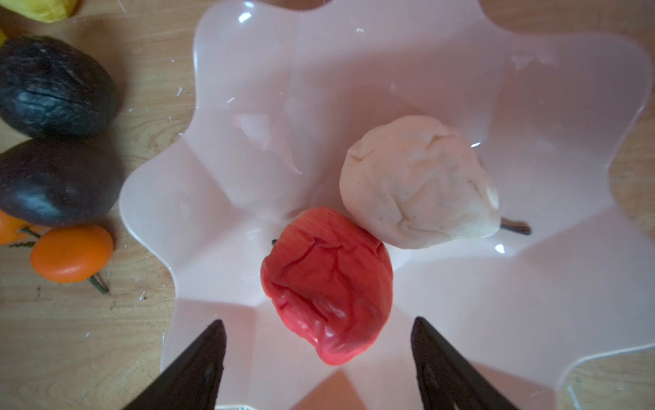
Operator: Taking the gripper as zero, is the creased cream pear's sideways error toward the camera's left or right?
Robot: Right.
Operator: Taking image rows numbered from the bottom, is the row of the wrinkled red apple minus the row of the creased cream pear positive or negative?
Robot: Negative.
